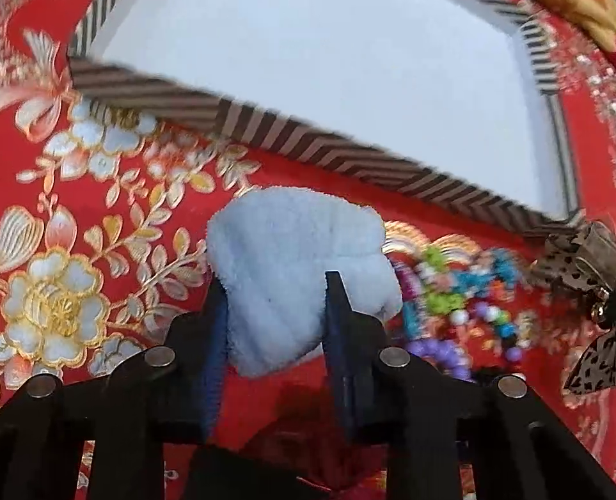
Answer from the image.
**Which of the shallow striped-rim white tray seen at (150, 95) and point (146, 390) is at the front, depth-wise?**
point (146, 390)

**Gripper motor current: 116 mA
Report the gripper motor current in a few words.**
116 mA

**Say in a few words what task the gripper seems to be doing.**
picking up a folded cloth

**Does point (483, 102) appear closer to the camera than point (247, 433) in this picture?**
no

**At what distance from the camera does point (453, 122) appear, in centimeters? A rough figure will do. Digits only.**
25

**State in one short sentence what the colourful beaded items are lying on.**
The colourful beaded items are on the red floral cloth.

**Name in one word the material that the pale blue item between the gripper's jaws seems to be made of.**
fabric

